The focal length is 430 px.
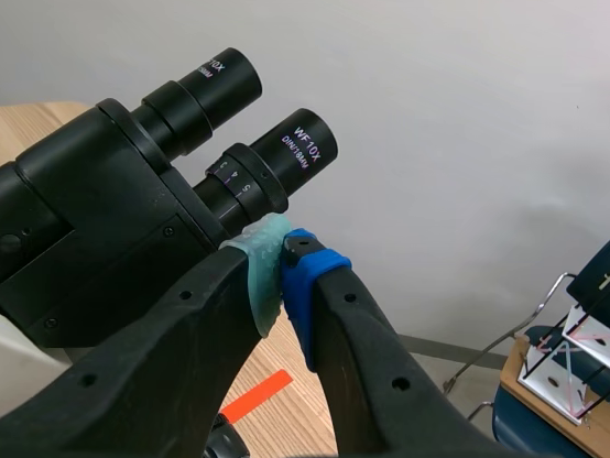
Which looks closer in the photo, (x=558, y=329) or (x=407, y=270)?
(x=558, y=329)

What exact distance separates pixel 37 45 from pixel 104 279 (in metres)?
1.152

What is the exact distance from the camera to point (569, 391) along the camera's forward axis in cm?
97.1

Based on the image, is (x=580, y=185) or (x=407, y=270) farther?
(x=407, y=270)

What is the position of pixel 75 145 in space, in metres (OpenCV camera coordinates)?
(-0.076, -0.028, 0.145)

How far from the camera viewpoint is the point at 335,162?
3.753ft

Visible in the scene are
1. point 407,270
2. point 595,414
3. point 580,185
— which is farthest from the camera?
point 407,270

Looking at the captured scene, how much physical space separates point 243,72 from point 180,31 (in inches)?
34.95

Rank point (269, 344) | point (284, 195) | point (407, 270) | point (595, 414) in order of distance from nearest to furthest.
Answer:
point (284, 195), point (269, 344), point (595, 414), point (407, 270)

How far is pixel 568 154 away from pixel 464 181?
253 millimetres

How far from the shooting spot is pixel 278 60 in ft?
3.267

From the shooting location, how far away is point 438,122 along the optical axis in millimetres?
1035

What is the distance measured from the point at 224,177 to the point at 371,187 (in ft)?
3.378

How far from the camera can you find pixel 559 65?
0.915 metres

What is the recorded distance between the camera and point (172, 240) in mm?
156

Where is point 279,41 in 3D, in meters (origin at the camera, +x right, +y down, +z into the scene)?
(-0.057, -0.420, 0.971)

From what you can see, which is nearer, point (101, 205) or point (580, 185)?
point (101, 205)

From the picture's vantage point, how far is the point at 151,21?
96.9cm

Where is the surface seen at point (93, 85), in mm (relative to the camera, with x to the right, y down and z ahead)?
(-525, -357, 1087)

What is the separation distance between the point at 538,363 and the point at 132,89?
3.879ft

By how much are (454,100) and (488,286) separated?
613 millimetres

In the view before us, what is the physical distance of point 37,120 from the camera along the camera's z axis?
2.429 ft

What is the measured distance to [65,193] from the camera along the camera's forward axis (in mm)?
143
